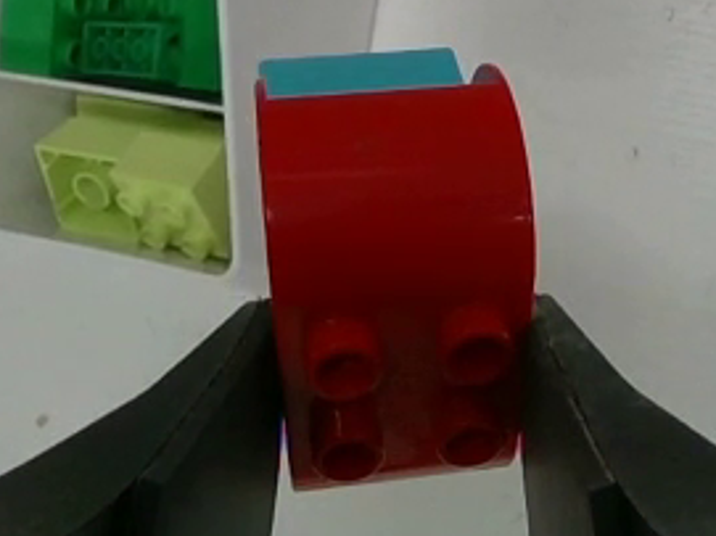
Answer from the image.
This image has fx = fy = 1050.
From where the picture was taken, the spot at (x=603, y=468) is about 8.6 cm away.
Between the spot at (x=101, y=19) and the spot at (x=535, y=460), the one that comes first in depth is the spot at (x=535, y=460).
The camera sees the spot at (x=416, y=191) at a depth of 12.6 cm.
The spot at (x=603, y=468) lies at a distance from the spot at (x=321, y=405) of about 5.8 cm.
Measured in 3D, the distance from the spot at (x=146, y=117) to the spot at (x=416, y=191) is 22.5 cm.
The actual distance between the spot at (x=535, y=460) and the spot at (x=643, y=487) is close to 4.1 cm.
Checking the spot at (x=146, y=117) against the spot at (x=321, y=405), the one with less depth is the spot at (x=321, y=405).
